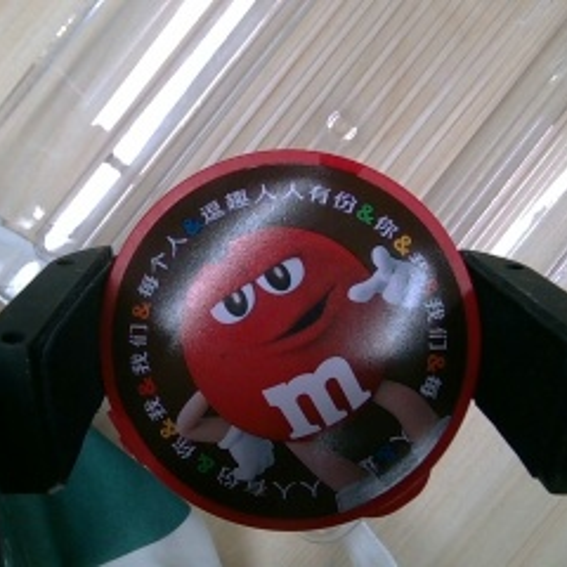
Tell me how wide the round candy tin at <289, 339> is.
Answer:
6.6 centimeters.
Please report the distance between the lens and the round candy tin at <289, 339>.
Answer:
8.8 centimeters.
